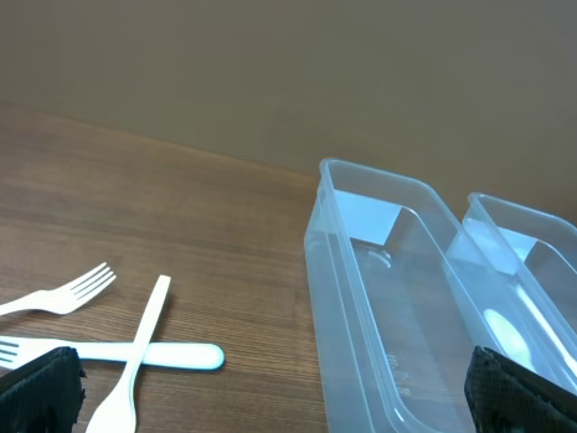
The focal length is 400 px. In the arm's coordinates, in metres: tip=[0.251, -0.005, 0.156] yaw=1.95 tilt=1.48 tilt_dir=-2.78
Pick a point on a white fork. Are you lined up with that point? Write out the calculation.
White fork: at (61, 299)
Spot straight below the gripper: below the image
Offset right in the image ≈ -0.123 m
Offset up in the image ≈ 0.164 m
Image right, in the arm's axes = (cos(yaw), sin(yaw)) = (cos(1.95), sin(1.95)) = (-0.370, 0.929)
Image up, in the arm's axes = (-sin(yaw), cos(yaw)) = (-0.929, -0.370)
Move = offset right · image right + offset up · image up = -0.123 · (-0.370, 0.929) + 0.164 · (-0.929, -0.370) = (-0.107, -0.175) m
Goal = tip + move = (0.251, -0.005) + (-0.107, -0.175) = (0.144, -0.180) m
Distance to move = √((-0.107)² + (-0.175)²) = 0.205 m
Lined up (within 0.02 m)? 0.205 ≥ 0.02, so no
